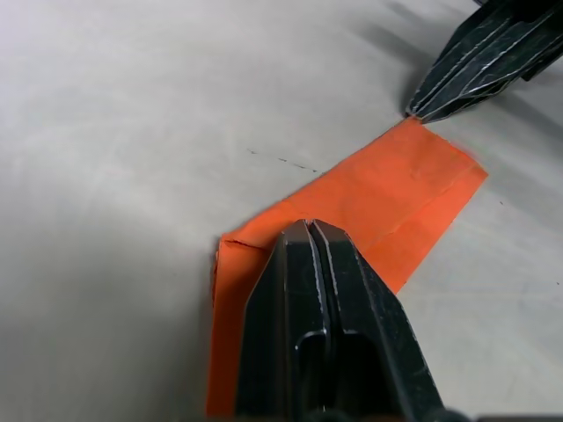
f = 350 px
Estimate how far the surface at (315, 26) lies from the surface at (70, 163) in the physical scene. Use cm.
Around 12.6 centimeters.
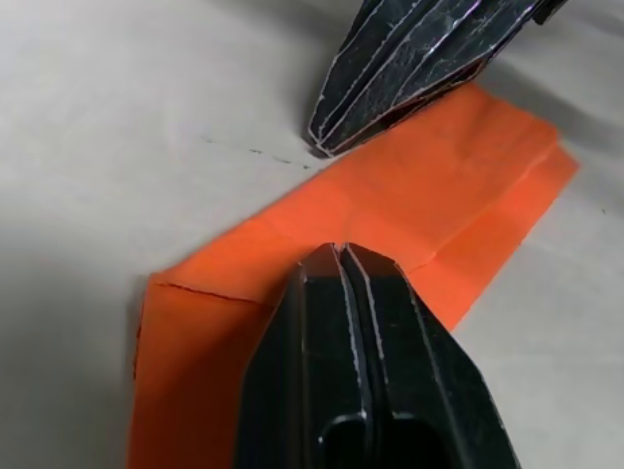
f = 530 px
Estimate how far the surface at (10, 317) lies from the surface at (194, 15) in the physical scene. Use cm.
Around 8.7 centimeters.
